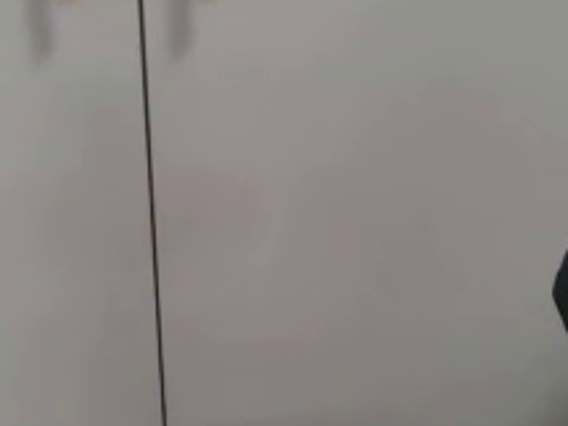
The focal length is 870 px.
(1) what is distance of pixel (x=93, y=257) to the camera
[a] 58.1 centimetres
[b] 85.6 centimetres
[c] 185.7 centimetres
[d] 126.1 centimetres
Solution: a
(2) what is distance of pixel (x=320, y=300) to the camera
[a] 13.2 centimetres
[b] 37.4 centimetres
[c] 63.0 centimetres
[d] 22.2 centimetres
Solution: c
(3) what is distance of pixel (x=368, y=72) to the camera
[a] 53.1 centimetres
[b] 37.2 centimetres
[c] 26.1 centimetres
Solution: a
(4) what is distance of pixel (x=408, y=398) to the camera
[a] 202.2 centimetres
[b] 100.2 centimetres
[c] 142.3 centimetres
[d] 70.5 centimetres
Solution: d
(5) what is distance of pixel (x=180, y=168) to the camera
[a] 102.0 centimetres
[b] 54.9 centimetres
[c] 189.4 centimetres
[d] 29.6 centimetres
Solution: b
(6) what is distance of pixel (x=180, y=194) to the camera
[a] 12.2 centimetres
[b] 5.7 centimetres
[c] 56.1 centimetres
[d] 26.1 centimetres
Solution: c
